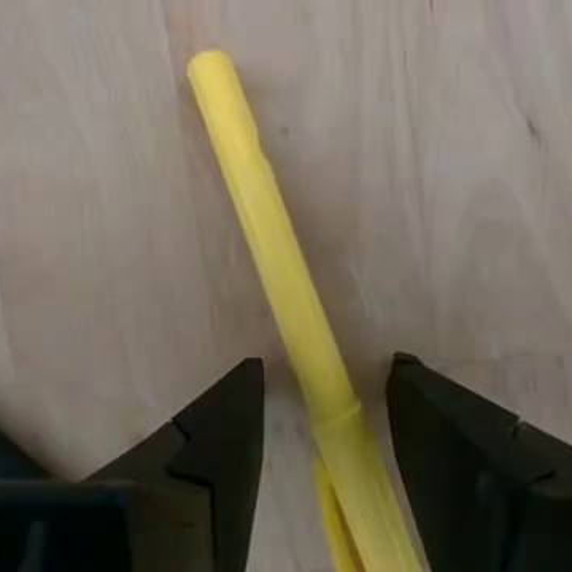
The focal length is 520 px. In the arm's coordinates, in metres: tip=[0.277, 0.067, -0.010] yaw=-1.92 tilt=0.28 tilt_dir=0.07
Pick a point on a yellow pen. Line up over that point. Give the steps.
Yellow pen: pixel (278, 272)
Spot straight below the gripper: (322, 377)
Offset right in the picture: about -0.008 m
Offset up in the picture: about 0.023 m
Picture right, in the arm's axes = (cos(yaw), sin(yaw)) = (cos(-1.92), sin(-1.92)) = (-0.342, -0.940)
Picture up, in the arm's axes = (-sin(yaw), cos(yaw)) = (0.940, -0.342)
Move = offset right * picture right + offset up * picture up = -0.008 * (-0.342, -0.940) + 0.023 * (0.940, -0.342) = (0.024, 0.000) m
Goal = tip + move = (0.277, 0.067) + (0.024, 0.000) = (0.301, 0.067) m
Length of the move = sqrt(0.024^2 + 0.000^2) = 0.024 m
Lined up before the move (within 0.02 m)? 0.024 >= 0.02, so no
